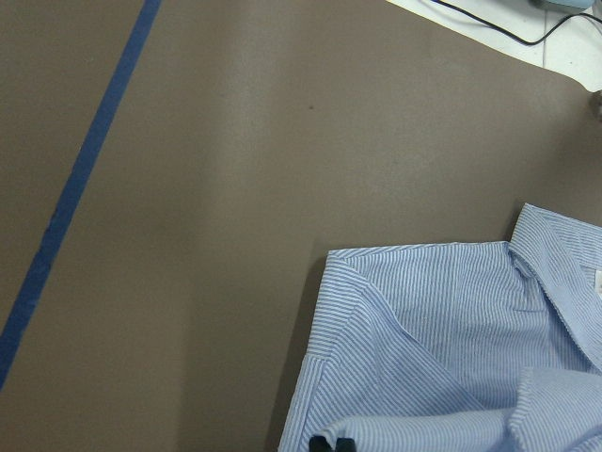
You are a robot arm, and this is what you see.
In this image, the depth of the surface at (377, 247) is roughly 289 mm.
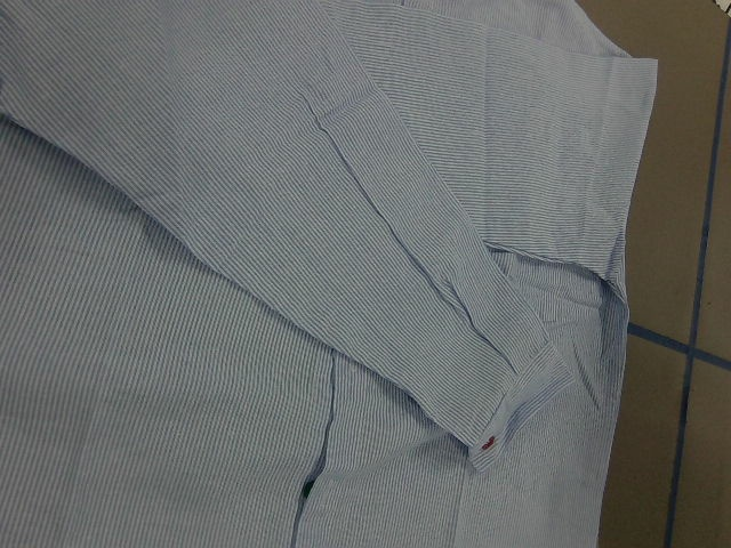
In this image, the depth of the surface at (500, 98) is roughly 442 mm.
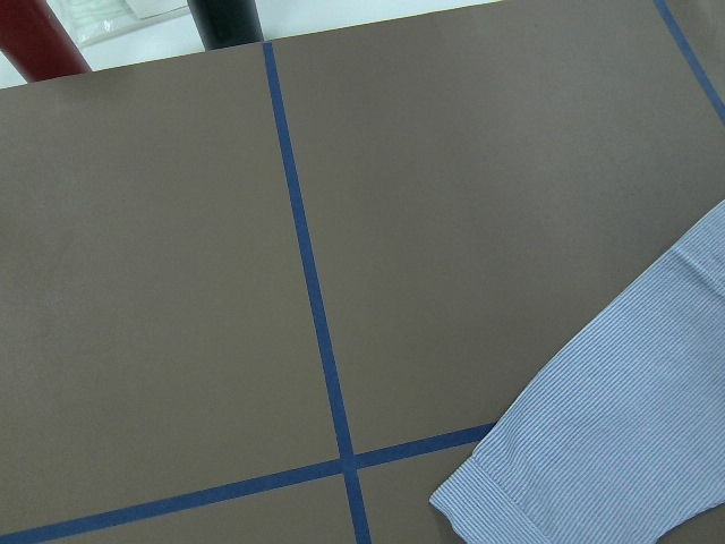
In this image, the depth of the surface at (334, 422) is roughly 384 mm.
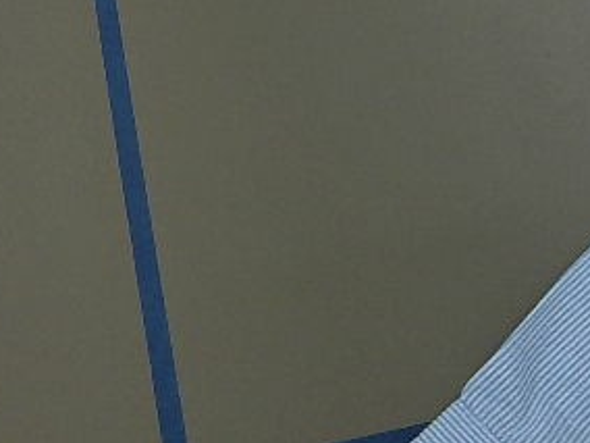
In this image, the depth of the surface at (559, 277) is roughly 426 mm.
